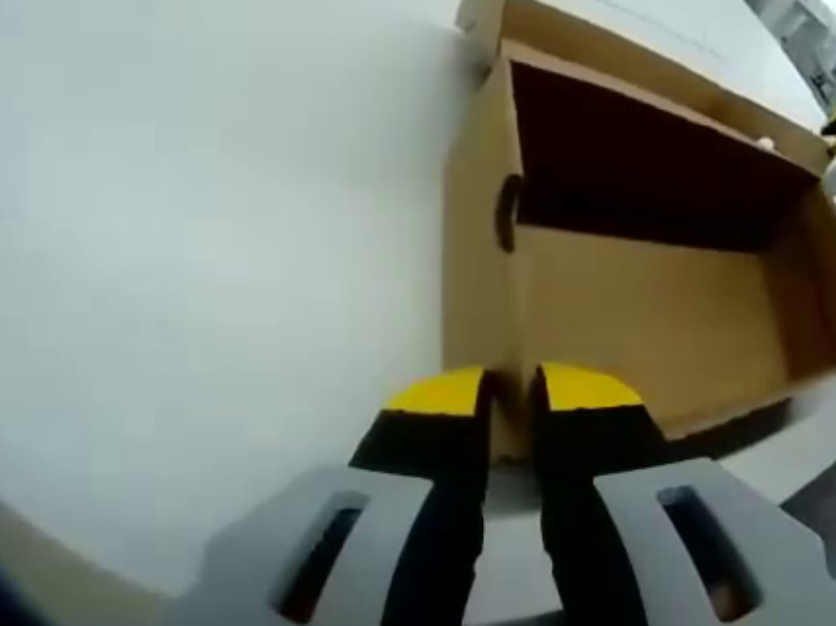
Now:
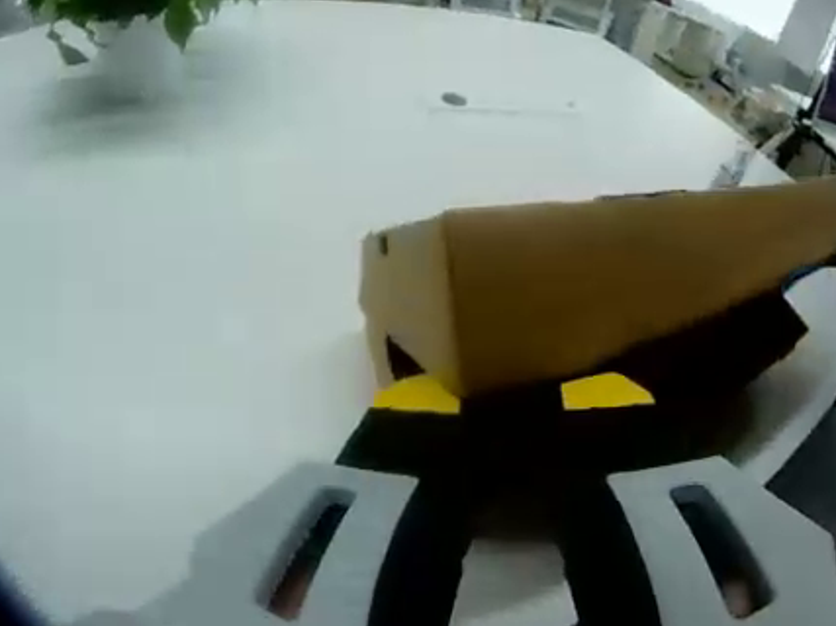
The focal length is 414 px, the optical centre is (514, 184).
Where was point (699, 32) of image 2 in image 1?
[817, 31]
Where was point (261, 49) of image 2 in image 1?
out of view
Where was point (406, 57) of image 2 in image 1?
out of view
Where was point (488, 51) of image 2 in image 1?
out of view
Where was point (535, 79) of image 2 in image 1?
[673, 0]
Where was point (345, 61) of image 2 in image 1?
out of view
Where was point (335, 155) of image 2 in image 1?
out of view
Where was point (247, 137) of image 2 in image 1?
out of view
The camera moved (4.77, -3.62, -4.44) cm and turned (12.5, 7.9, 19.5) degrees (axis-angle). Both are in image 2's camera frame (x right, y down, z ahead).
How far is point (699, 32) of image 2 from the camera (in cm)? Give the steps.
In image 1: (817, 31)
Lens distortion: too large to triangulate
Depth by eye ≈ 407.3 cm
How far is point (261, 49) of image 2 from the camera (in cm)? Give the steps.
In image 1: out of view, so can't triangulate
Depth by eye ≈ 58.7 cm
